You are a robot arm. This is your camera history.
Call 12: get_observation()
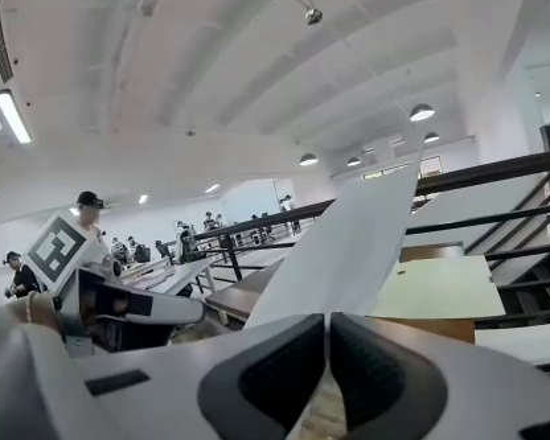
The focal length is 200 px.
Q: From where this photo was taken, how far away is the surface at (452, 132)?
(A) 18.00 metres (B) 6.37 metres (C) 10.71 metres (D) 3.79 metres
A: D
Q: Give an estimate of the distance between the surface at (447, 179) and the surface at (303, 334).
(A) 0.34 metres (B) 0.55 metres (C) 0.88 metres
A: C
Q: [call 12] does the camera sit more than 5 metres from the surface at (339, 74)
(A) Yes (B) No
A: B
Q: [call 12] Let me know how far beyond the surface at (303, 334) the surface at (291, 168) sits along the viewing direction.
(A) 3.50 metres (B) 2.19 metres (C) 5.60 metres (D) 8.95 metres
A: C
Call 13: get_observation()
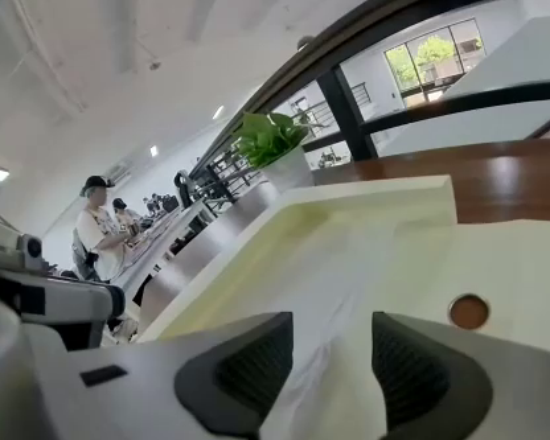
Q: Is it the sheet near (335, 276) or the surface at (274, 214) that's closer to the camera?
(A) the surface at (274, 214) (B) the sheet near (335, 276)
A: B
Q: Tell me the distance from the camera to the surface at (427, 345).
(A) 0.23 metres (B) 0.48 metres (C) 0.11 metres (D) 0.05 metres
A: D
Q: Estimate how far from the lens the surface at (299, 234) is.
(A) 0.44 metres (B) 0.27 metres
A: B
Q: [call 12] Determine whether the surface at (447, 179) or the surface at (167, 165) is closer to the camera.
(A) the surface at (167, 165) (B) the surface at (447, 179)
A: B
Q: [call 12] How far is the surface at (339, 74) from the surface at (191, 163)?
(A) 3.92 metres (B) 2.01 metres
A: A
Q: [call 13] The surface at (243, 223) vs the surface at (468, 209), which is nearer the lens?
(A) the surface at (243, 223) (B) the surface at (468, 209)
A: B
